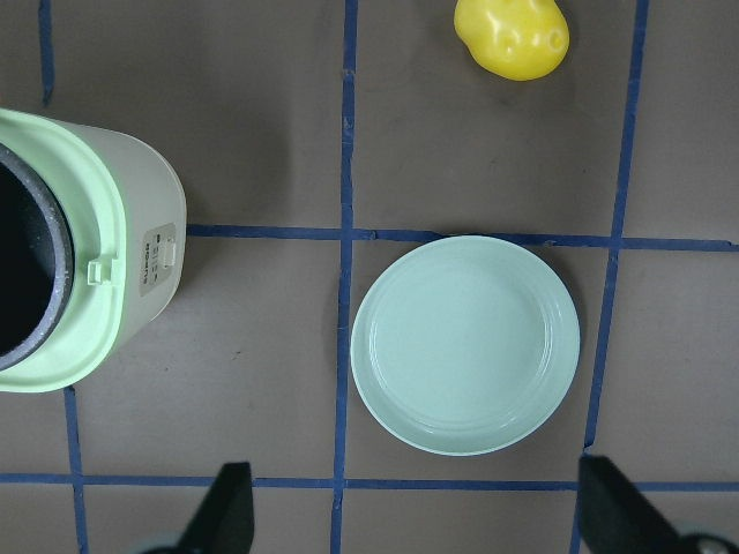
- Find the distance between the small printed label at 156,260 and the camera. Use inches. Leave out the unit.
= 14.2
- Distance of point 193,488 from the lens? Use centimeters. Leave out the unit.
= 51.1
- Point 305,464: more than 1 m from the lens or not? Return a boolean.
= false
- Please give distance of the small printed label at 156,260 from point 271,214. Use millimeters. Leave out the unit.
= 125
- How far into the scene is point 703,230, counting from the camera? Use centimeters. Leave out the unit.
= 47.9
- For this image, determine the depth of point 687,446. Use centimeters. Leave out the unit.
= 52.1
